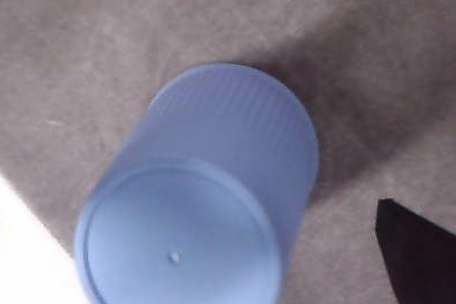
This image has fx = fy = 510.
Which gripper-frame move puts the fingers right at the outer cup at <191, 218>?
0.0 centimetres right, 0.3 centimetres down and 0.4 centimetres forward
